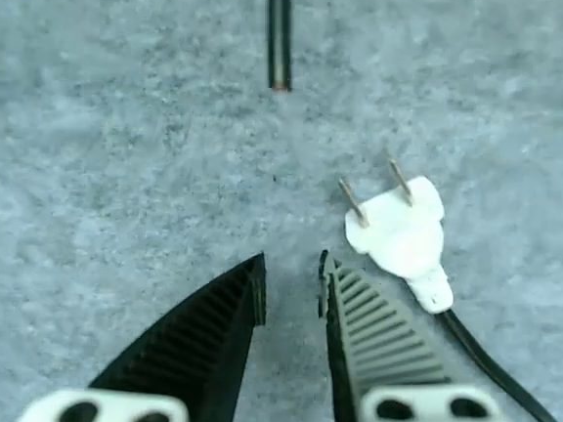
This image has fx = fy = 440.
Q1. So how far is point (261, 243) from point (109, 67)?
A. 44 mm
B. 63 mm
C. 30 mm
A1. B.

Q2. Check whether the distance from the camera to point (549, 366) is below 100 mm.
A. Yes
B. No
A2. B.

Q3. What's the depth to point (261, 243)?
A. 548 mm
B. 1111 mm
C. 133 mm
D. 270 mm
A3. C.

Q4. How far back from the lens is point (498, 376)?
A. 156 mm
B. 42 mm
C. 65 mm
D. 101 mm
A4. A.

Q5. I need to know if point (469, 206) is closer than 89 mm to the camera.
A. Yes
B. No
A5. B.

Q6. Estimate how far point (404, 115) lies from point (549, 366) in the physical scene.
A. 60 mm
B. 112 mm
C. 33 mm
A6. B.

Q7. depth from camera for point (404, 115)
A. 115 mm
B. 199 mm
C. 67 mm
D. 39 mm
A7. A.

